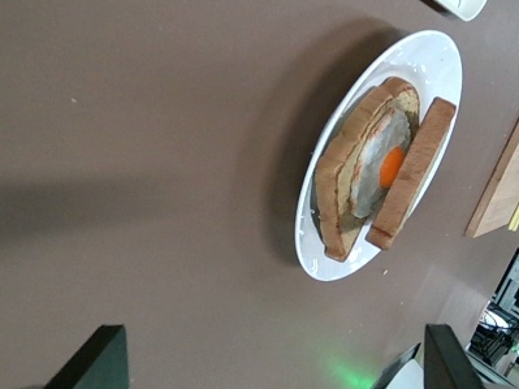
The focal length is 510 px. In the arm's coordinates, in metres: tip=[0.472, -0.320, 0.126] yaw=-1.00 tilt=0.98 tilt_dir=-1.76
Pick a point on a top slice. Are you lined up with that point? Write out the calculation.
Top slice: at (420, 173)
Going straight down, the gripper lands at: (77, 161)
Error right in the picture ~ 0.186 m
Error up in the picture ~ -0.092 m
Picture right, in the arm's axes = (cos(yaw), sin(yaw)) = (cos(-1.00), sin(-1.00)) = (0.540, -0.841)
Picture up, in the arm's axes = (-sin(yaw), cos(yaw)) = (0.841, 0.540)
Move = error right * picture right + error up * picture up = 0.186 * (0.540, -0.841) + (-0.092) * (0.841, 0.540) = (0.023, -0.206) m
Target = tip + move = (0.472, -0.320) + (0.023, -0.206) = (0.495, -0.526) m
Length of the move = sqrt(0.023**2 + (-0.206)**2) = 0.207 m
Lined up (within 0.02 m)? 0.207 >= 0.02, so no
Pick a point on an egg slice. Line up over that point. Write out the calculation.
Egg slice: at (383, 168)
Going straight down, the gripper lands at: (77, 161)
Error right in the picture ~ 0.195 m
Error up in the picture ~ -0.115 m
Picture right, in the arm's axes = (cos(yaw), sin(yaw)) = (cos(-1.00), sin(-1.00)) = (0.540, -0.841)
Picture up, in the arm's axes = (-sin(yaw), cos(yaw)) = (0.841, 0.540)
Move = error right * picture right + error up * picture up = 0.195 * (0.540, -0.841) + (-0.115) * (0.841, 0.540) = (0.009, -0.226) m
Target = tip + move = (0.472, -0.320) + (0.009, -0.226) = (0.481, -0.546) m
Length of the move = sqrt(0.009**2 + (-0.226)**2) = 0.226 m
Lined up to begin with (within 0.02 m)? 0.226 >= 0.02, so no
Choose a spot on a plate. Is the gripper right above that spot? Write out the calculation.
Plate: at (424, 61)
Going straight down, the gripper lands at: (77, 161)
Error right in the picture ~ 0.271 m
Error up in the picture ~ -0.061 m, ignoring height (the point only appears above the landing spot because of the viewpoint)
Picture right, in the arm's axes = (cos(yaw), sin(yaw)) = (cos(-1.00), sin(-1.00)) = (0.540, -0.841)
Picture up, in the arm's axes = (-sin(yaw), cos(yaw)) = (0.841, 0.540)
Move = error right * picture right + error up * picture up = 0.271 * (0.540, -0.841) + (-0.061) * (0.841, 0.540) = (0.095, -0.261) m
Target = tip + move = (0.472, -0.320) + (0.095, -0.261) = (0.567, -0.581) m
Length of the move = sqrt(0.095**2 + (-0.261)**2) = 0.278 m
Lined up (within 0.02 m)? 0.278 >= 0.02, so no
